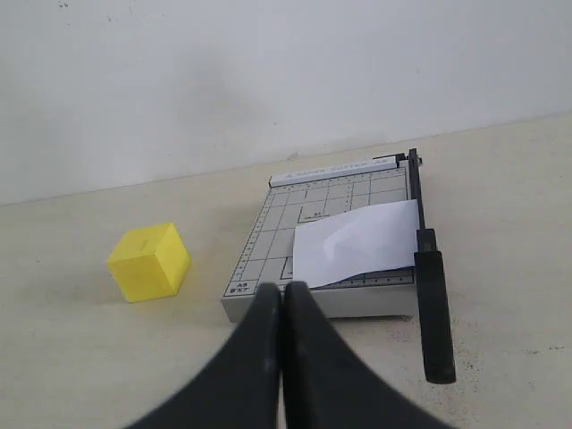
From the camera's view, which way would the yellow cube at (149, 261) have to be slid to move it toward the gripper, left or right?
[1] left
[2] right
2
If I tell the robot to shift its gripper rightward in the camera frame, will that help it reach the yellow cube at (149, 261)?
[1] yes
[2] no
2
